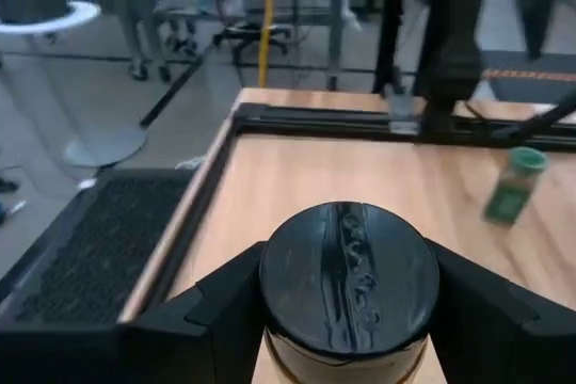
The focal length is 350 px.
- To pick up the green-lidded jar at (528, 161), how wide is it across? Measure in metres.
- 0.041 m
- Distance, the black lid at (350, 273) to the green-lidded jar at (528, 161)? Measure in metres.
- 0.434 m
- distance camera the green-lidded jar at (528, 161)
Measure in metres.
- 0.429 m
